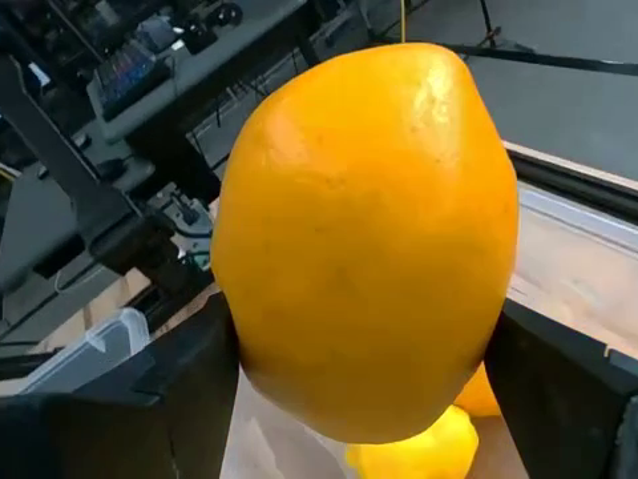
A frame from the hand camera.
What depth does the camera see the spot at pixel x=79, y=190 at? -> 50.4 centimetres
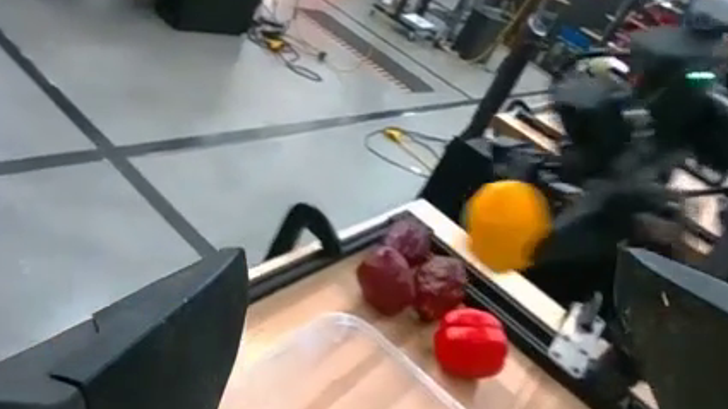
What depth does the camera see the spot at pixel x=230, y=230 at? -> 220.5 centimetres
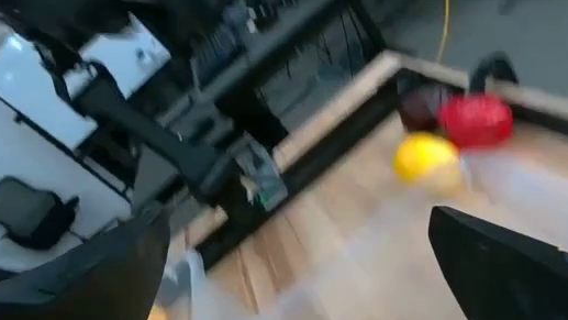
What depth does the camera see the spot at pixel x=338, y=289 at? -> 43.2 centimetres
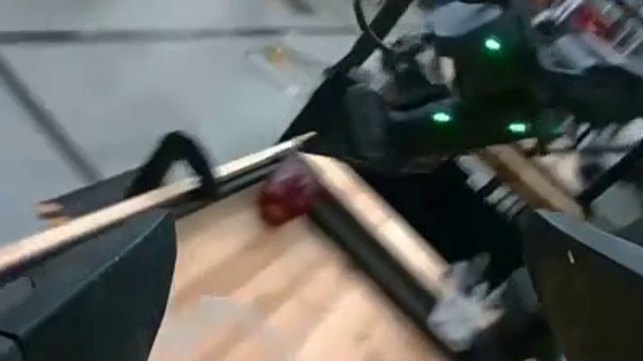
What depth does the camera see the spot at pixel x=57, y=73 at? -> 205.5 centimetres
